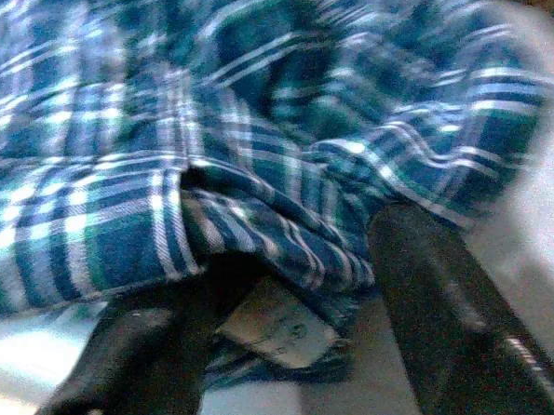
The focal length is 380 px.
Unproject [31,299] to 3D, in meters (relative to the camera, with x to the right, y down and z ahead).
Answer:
(-0.043, 0.016, 0.064)

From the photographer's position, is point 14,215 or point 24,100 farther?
point 24,100

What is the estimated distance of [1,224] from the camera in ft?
0.21

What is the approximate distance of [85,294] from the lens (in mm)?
64

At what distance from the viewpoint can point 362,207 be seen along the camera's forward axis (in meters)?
0.11

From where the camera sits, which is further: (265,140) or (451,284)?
(265,140)

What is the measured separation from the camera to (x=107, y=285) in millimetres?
62

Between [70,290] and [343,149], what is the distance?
3.00 inches

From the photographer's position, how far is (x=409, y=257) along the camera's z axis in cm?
7.7

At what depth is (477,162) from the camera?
92 millimetres

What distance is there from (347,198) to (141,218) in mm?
63

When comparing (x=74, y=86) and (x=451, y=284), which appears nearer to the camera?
(x=451, y=284)

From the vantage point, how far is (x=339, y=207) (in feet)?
0.34

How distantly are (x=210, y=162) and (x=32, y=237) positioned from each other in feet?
0.11

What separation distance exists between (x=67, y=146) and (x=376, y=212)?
7.6 centimetres

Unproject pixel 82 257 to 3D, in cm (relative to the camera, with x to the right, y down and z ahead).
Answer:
(-3.2, 0.8, 6.1)

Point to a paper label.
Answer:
[277,329]

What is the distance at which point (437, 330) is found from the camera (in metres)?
0.07
